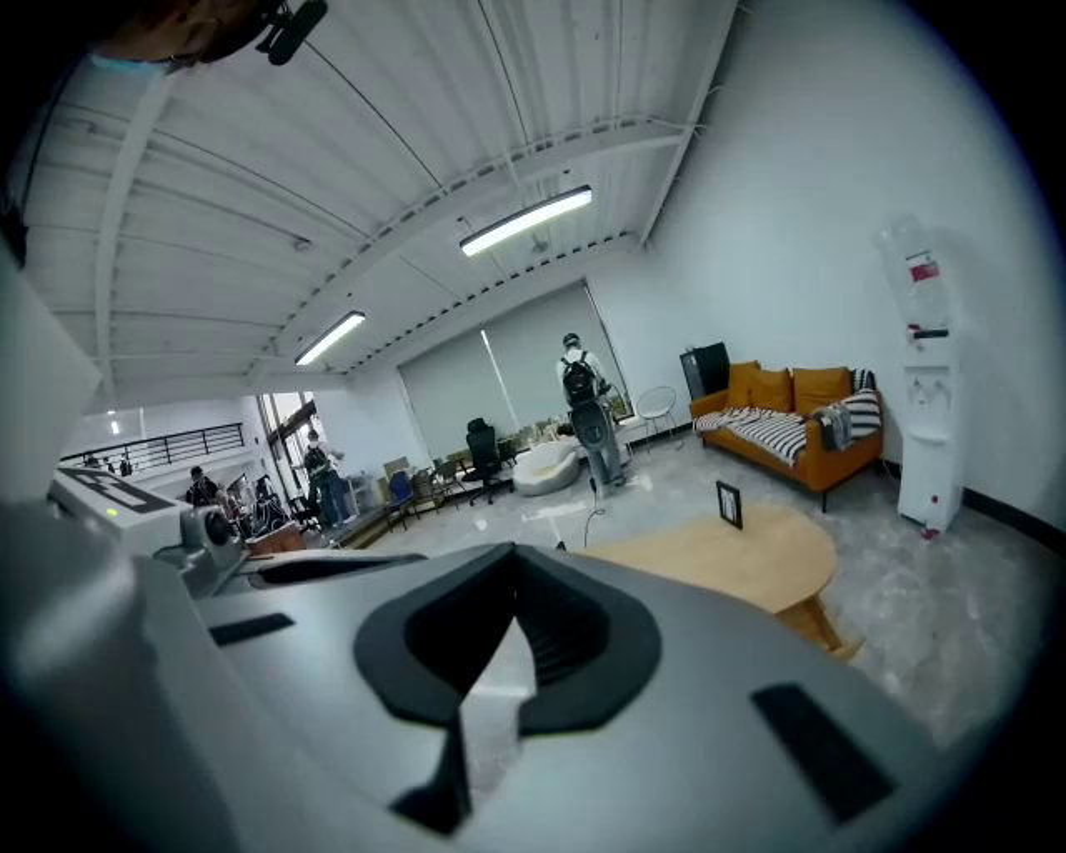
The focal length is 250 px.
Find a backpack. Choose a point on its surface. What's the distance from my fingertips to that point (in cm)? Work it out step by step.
Where the fingertips would meet: at (504, 545), depth: about 10.7 cm
Backpack: at (578, 377), depth: about 234.8 cm
Ahead = object depth - fingertip depth = 234.8 - 10.7 = 224.1 cm
Right of the fingertips: about 56.7 cm
Down from the fingertips: about -52.3 cm
Total distance = sqrt(ahead^2 + right^2 + down^2) = sqrt(224.1^2 + 56.7^2 + (-52.3)^2) = 237.0 cm
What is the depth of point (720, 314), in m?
2.082
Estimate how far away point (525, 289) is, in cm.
335.9
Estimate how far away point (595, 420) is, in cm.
236.2
